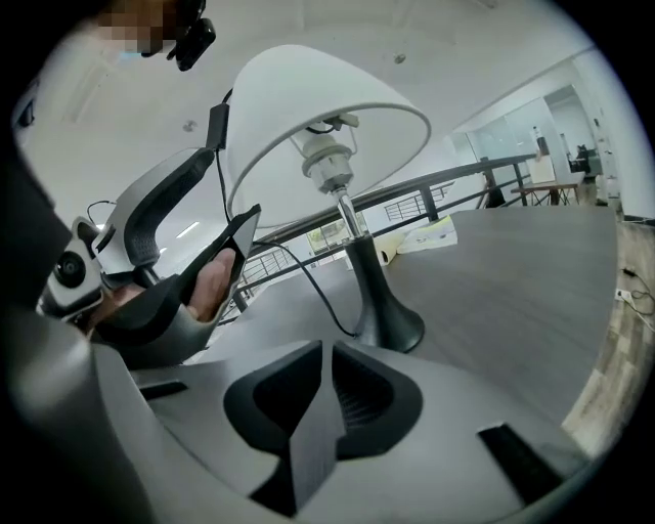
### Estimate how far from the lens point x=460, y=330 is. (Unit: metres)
0.142

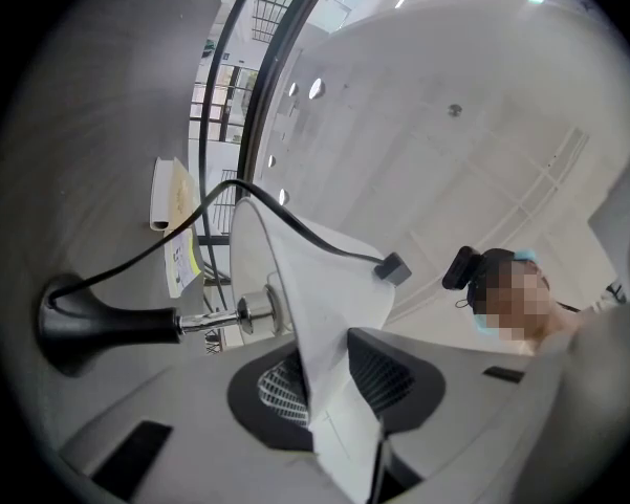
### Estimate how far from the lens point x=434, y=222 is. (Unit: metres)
2.158

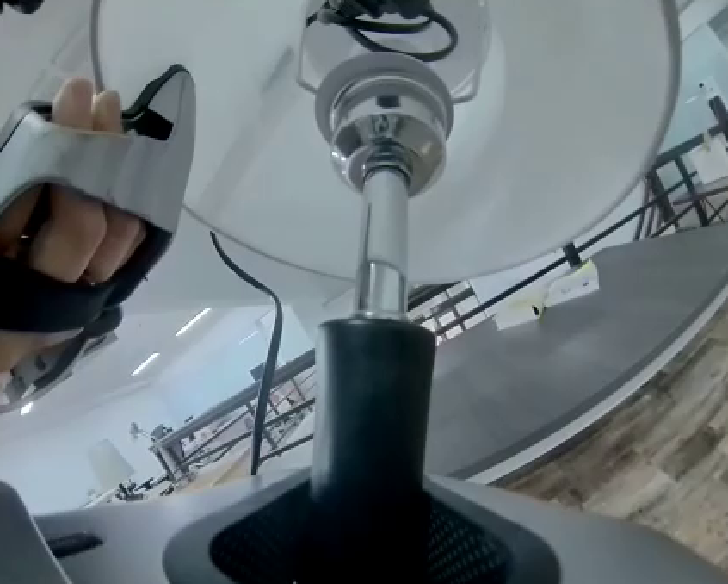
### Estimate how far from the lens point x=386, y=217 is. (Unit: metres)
0.094

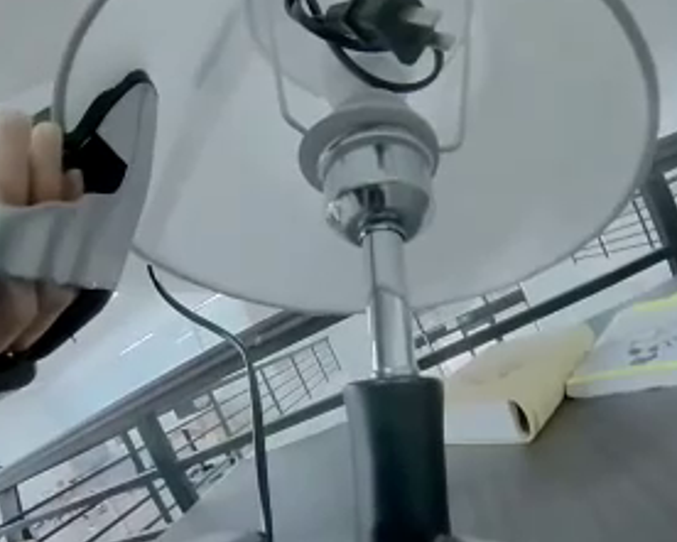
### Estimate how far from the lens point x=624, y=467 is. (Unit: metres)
0.192

